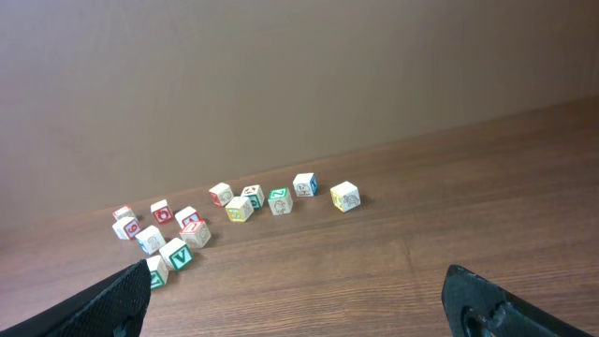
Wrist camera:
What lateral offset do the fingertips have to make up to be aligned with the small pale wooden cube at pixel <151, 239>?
I'd say 23.0 centimeters left.
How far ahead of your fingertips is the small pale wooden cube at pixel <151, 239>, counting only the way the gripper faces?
I'd say 31.1 centimeters.
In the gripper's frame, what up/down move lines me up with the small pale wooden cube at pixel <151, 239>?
Move the gripper 22.8 centimeters down.
